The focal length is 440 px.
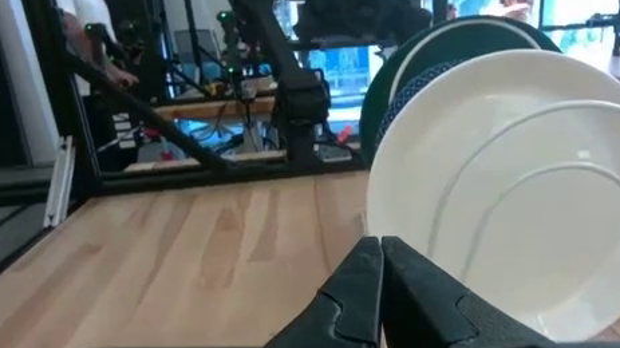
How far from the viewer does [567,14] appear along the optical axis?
411.2 cm

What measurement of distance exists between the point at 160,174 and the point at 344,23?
1.412 feet

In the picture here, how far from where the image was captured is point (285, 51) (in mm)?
739

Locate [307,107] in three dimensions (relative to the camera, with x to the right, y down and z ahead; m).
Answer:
(-0.003, -0.108, 0.718)

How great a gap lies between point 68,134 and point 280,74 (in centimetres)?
35.0

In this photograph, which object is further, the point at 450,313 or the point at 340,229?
the point at 340,229

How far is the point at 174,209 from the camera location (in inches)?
26.83

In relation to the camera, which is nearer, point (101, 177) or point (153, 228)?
point (153, 228)

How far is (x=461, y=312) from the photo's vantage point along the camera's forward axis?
6.6 centimetres

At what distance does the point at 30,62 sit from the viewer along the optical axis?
3.809 metres

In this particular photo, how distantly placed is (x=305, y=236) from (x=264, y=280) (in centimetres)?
10.5

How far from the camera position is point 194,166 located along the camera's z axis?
81.1 cm

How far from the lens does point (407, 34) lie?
0.592 metres

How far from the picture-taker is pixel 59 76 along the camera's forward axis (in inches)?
27.86

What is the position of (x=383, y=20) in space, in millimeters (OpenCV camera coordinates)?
(102, -210, 595)

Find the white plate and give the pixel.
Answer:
[528,198]

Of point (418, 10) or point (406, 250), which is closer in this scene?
point (406, 250)

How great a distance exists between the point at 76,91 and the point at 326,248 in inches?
19.27
